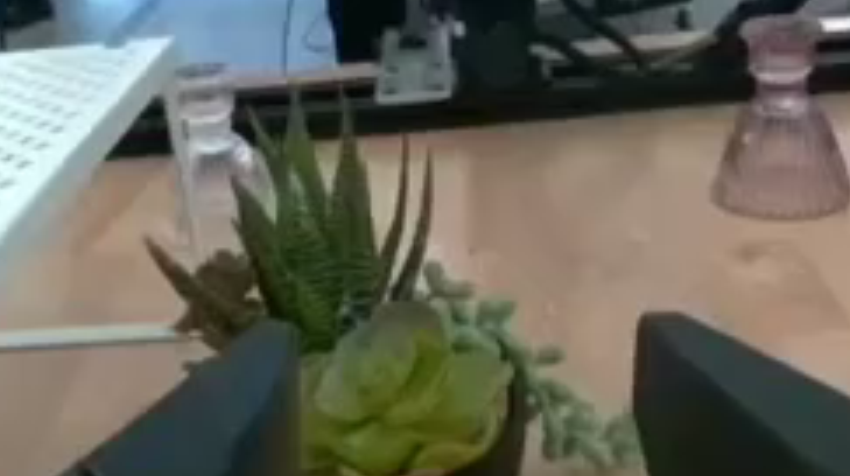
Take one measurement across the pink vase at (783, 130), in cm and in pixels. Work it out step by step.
Actual span ≈ 9.9 cm
Endpoints: (783, 19), (783, 218)
Apparent span = 218 − 19 = 199 px
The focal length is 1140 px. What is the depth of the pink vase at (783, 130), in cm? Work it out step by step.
Distance = focal length × actual span ÷ apparent span = 1140 × 9.9 ÷ 199 = 56.7 cm
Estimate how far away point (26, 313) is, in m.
0.561
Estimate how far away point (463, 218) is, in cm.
60.8
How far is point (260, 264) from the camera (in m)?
0.347
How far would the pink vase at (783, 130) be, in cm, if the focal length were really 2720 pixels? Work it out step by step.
Distance = focal length × actual span ÷ apparent span = 2720 × 9.9 ÷ 199 = 135.3 cm
